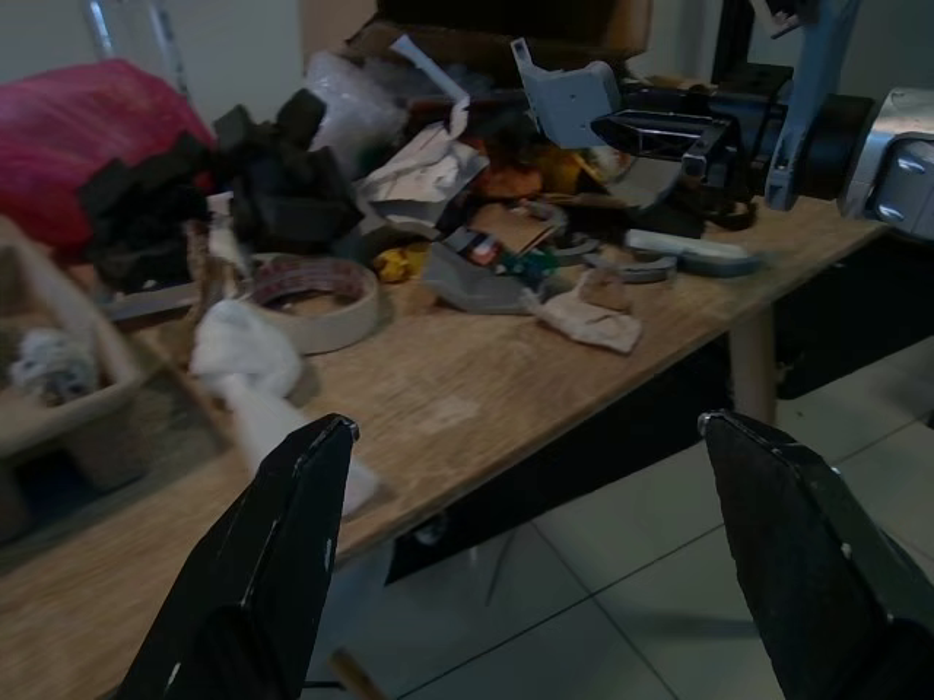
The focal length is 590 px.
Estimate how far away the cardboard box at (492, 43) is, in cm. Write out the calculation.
Physical span ≈ 24.6 cm
Edges: (348, 43), (647, 43)
Apparent span = 647 - 348 = 299 px
Depth = focal length * physical span / apparent span = 590 * 24.6 / 299 = 48.5 cm
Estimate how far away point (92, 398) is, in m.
0.24
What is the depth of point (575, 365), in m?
0.33
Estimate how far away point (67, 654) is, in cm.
19.1
